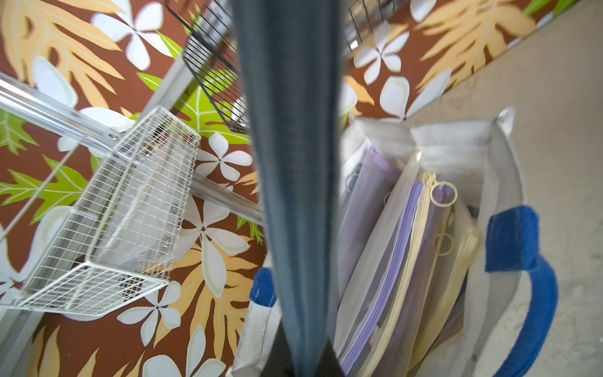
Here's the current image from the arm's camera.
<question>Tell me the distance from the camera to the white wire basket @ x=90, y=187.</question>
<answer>35cm</answer>
